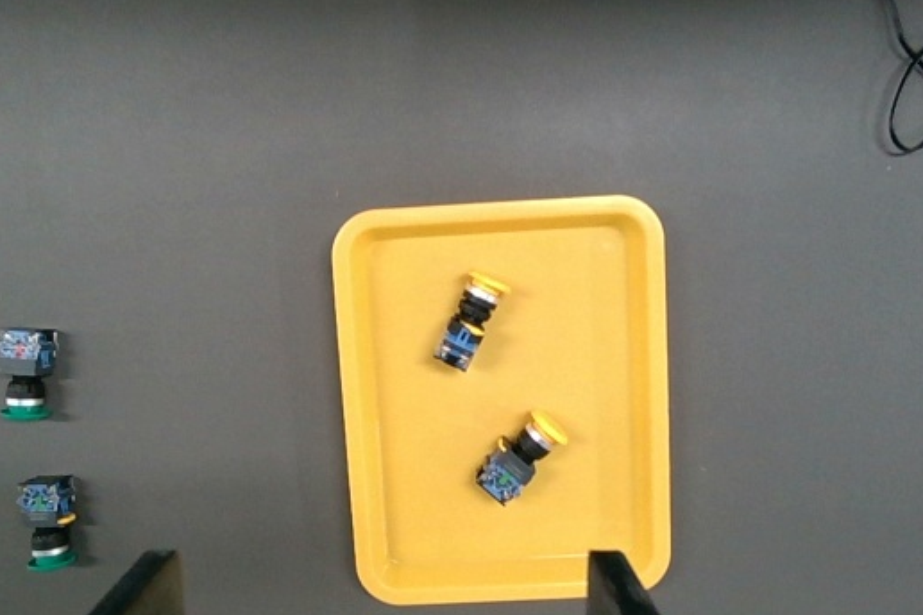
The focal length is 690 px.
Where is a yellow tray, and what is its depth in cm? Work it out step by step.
Position in the image: (573, 347)
Opposite edges: (495, 202), (517, 600)
Size in pixels = √((517 − 495)² + (600 − 202)²) = 399 px
Actual size ≈ 33.1 cm
Distance = focal length × actual size / size in pixels = 690 × 33.1 / 399 = 57.2 cm
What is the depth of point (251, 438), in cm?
60.8
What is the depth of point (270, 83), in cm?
57.2
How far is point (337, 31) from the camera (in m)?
0.57
